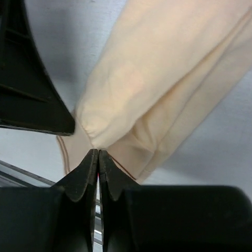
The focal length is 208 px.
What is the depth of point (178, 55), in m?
0.15
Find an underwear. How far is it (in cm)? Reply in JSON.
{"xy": [152, 78], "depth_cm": 16.2}
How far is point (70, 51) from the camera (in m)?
0.20
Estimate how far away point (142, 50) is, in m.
0.16
